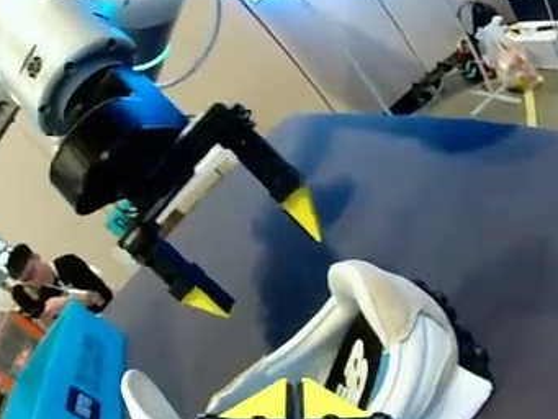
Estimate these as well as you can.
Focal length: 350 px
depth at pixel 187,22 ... 180 cm
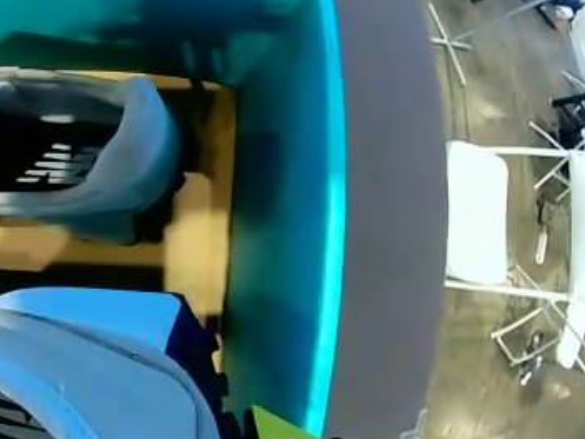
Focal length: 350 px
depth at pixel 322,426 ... 13 cm
